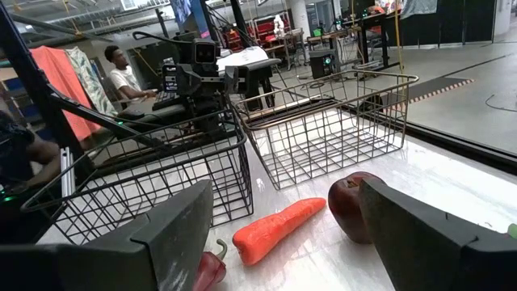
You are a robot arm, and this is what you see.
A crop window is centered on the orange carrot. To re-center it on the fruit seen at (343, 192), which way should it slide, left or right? Right.
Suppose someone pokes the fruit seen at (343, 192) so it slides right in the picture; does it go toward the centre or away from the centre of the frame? Away from the centre.
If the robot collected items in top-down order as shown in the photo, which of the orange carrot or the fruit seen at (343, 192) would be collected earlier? The fruit.
